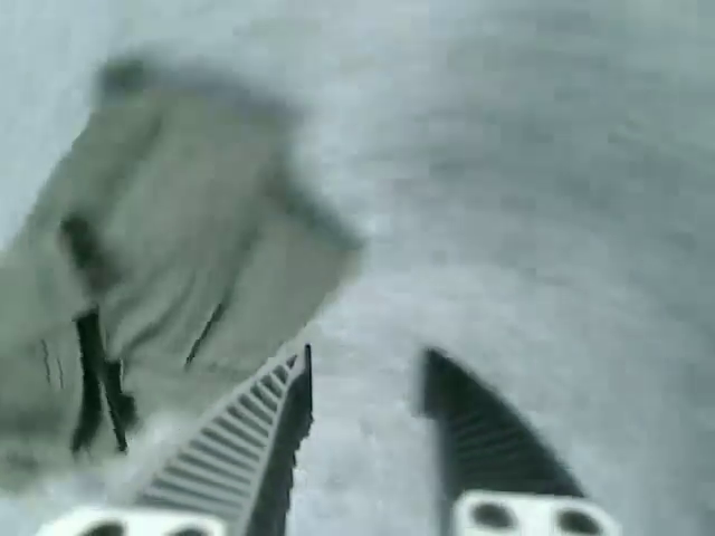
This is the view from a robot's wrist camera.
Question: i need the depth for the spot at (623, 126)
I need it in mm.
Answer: 176 mm

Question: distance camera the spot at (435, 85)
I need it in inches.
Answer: 7.0 in

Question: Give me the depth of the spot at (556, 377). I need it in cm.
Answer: 20.5 cm

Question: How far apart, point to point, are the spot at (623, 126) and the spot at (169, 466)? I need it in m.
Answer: 0.175 m

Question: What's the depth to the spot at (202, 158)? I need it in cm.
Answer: 19.0 cm

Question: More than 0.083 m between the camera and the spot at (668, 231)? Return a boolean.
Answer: true

